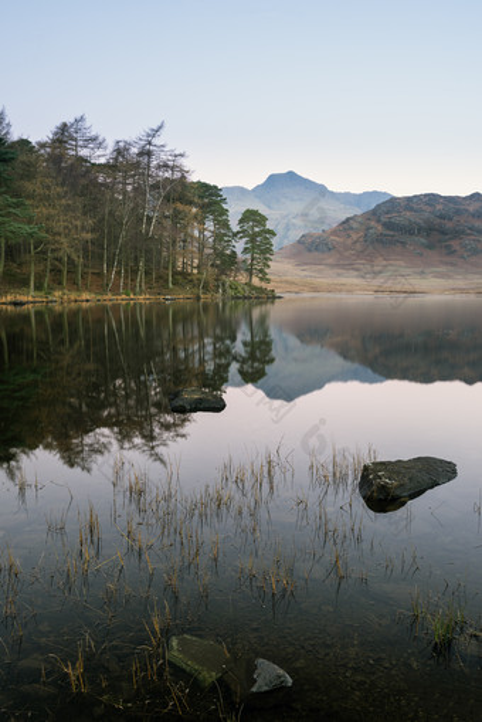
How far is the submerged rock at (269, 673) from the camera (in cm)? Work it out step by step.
Endpoints: (253, 679), (292, 679)
Actual size ≈ 35.3 cm
Apparent size = 292 − 253 = 39 px
Focal length ≈ 500 px
Depth = focal length × actual size / apparent size = 500 × 35.3 / 39 = 452.6 cm
